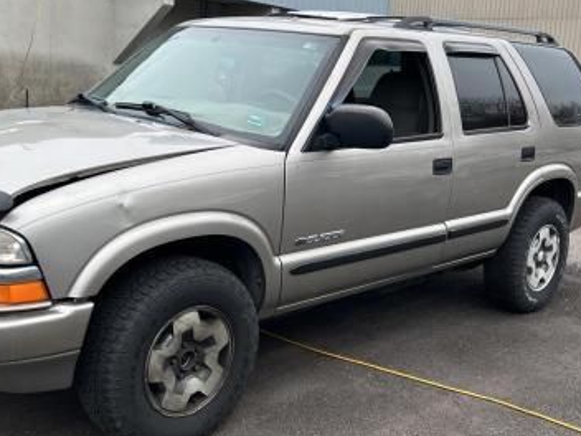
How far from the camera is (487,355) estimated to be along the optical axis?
184 inches

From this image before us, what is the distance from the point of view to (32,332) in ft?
9.28

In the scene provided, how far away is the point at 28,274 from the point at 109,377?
0.51m

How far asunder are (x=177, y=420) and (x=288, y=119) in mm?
1424

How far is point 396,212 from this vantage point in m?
4.23

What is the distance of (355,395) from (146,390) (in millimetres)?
1227

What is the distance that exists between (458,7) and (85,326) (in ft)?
70.7

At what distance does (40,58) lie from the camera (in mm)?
13777

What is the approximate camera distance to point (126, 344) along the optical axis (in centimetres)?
303

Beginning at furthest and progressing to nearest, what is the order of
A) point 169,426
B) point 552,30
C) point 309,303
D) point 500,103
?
point 552,30 > point 500,103 > point 309,303 > point 169,426

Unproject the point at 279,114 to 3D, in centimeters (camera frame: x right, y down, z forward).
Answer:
(-5, -48, 380)

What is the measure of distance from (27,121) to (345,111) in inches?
58.5

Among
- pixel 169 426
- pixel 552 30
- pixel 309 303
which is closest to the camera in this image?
pixel 169 426

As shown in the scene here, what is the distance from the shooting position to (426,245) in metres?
4.49

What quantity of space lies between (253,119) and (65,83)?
37.1 ft

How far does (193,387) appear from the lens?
3346mm

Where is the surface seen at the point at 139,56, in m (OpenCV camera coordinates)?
(-0.86, -0.92, 4.67)

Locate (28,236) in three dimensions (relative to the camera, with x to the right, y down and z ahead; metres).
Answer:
(-0.89, 0.06, 2.78)

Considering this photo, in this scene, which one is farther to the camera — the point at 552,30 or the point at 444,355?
the point at 552,30

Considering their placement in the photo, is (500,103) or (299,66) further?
(500,103)

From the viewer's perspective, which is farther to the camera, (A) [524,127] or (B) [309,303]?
(A) [524,127]

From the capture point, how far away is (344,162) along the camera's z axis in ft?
12.6

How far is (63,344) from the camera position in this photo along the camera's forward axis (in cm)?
292
